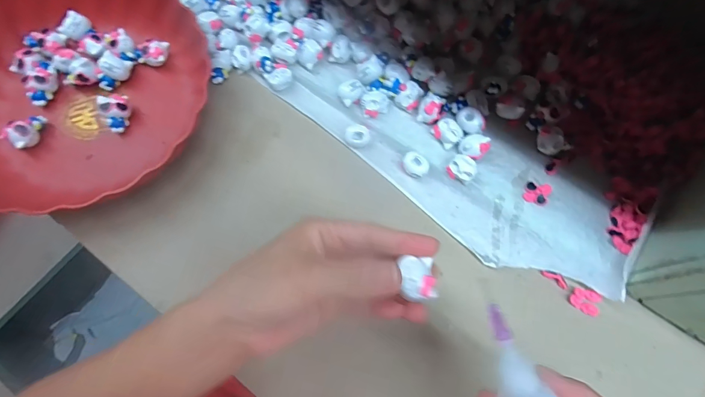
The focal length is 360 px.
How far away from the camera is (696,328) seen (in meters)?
0.298

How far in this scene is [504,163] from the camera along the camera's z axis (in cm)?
34.1

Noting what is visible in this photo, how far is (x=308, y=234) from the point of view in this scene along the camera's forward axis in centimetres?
22.2

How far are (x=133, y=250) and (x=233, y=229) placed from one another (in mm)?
85

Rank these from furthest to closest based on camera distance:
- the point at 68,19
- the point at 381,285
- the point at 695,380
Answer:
1. the point at 68,19
2. the point at 695,380
3. the point at 381,285

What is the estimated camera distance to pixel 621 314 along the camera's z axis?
12.01 inches

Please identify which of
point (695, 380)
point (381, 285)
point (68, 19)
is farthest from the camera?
point (68, 19)

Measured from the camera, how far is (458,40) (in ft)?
1.190

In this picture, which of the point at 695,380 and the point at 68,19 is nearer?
the point at 695,380

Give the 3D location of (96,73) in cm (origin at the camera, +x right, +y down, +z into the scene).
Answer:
(-25.0, -12.2, 35.3)

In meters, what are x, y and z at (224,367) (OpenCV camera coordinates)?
(-0.079, 0.104, 0.222)

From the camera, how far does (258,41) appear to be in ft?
1.193

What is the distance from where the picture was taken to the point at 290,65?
1.201ft

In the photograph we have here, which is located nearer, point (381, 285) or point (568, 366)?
point (381, 285)

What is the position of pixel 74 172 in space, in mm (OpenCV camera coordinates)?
(-254, -24, 331)

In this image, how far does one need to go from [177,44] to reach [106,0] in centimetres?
8.3

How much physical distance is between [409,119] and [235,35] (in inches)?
7.82

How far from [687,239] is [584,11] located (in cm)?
23.2

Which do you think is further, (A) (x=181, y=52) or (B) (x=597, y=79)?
(A) (x=181, y=52)

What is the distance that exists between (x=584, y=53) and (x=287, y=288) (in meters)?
0.347

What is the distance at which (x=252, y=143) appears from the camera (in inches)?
13.80

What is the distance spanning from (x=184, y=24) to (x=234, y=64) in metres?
0.059

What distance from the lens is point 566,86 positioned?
1.146 feet
